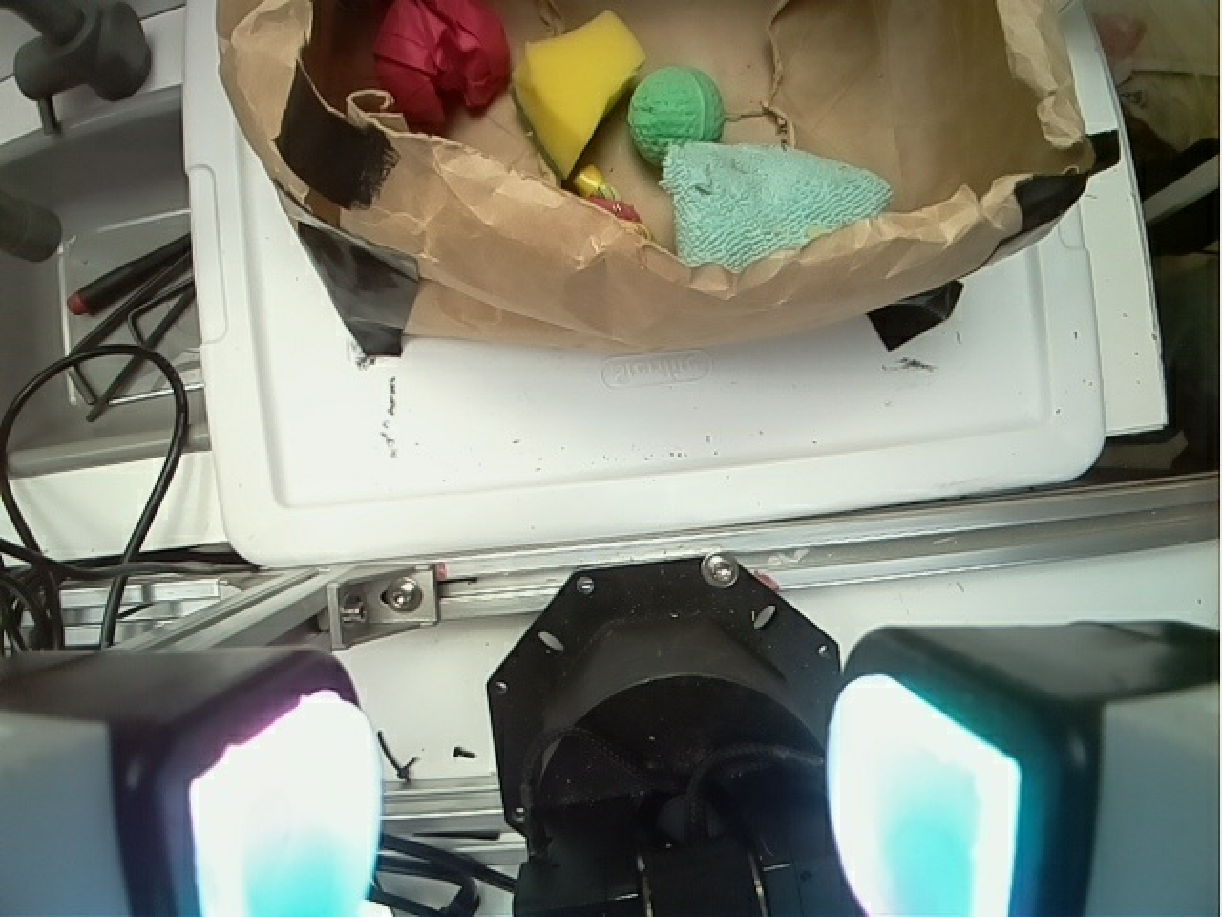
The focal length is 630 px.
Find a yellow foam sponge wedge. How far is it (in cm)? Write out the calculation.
Pixel: (569, 77)
Edge pixels: (523, 52), (609, 110)
Apparent size = √((609 - 523)² + (110 - 52)²) = 104 px
Real size ≈ 4.1 cm
Depth = focal length × real size / apparent size = 630 × 4.1 / 104 = 24.8 cm
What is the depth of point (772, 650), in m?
0.27
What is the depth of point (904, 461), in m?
0.28
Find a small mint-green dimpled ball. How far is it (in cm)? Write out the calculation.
Pixel: (676, 106)
Edge pixels: (631, 129), (719, 92)
Apparent size = √((719 - 631)² + (129 - 92)²) = 95 px
Real size ≈ 3.8 cm
Depth = focal length × real size / apparent size = 630 × 3.8 / 95 = 25.2 cm
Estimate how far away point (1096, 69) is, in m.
0.28
